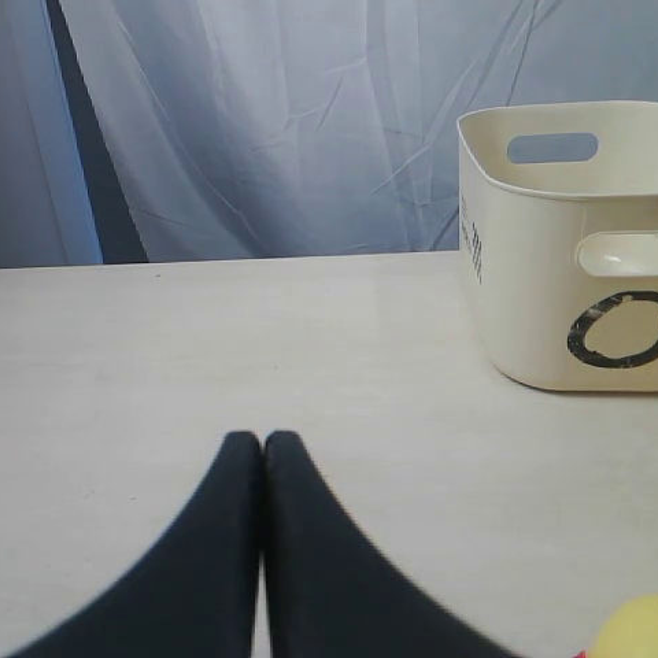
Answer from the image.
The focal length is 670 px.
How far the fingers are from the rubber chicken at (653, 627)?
19.9cm.

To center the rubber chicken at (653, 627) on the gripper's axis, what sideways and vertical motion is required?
13.7cm right, 11.9cm down.

